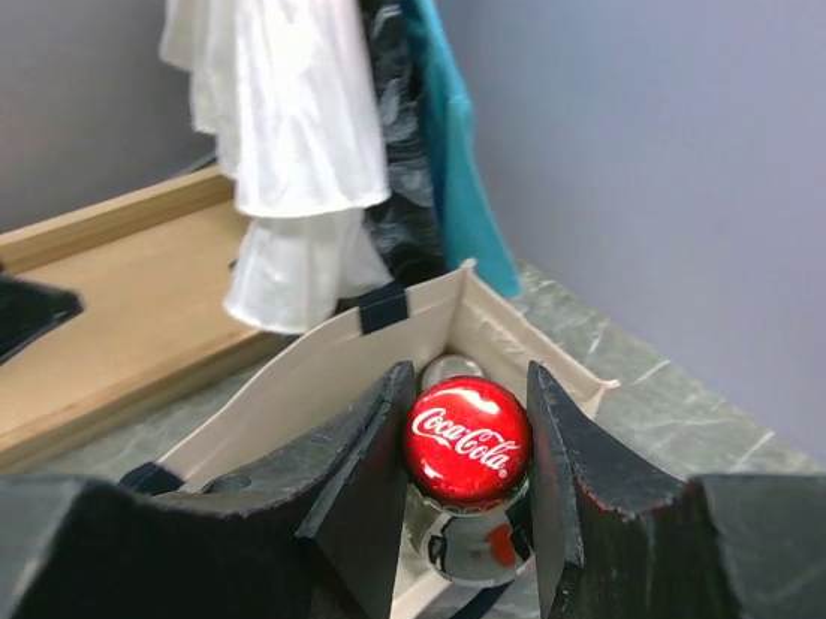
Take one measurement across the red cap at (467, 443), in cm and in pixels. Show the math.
Actual size: about 2.6 cm
Endpoints: (467, 377), (467, 506)
Size in the image = 506 - 377 = 129 px
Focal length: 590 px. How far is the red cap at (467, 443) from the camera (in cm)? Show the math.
Distance from the camera = focal length * actual size / size in the image = 590 * 2.6 / 129 = 11.9 cm
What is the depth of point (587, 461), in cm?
8.4
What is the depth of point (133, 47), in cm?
63.0
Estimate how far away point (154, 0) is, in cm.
61.6
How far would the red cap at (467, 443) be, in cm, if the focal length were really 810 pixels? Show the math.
Distance from the camera = focal length * actual size / size in the image = 810 * 2.6 / 129 = 16.3 cm
